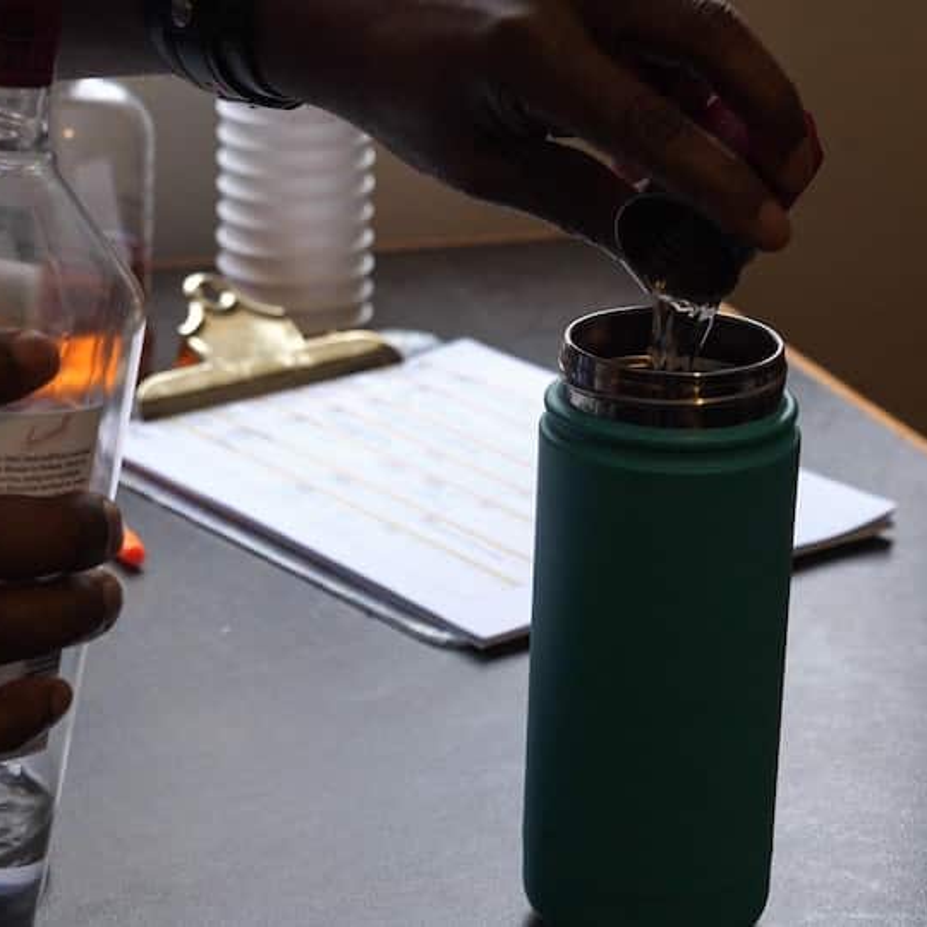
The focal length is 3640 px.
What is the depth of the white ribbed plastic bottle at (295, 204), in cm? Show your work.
Opposite edges: (307, 108), (307, 332)
Physical span: about 10.2 cm
Span in pixels = 332 - 108 = 224 px
Distance = focal length * physical span / span in pixels = 3640 * 10.2 / 224 = 165.8 cm
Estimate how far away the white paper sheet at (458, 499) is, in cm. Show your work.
Opposite edges: (121, 480), (890, 519)
Physical span: about 29.5 cm
Span in pixels = sqrt((890 - 121)^2 + (519 - 480)^2) = 770 px
Distance = focal length * physical span / span in pixels = 3640 * 29.5 / 770 = 139.5 cm
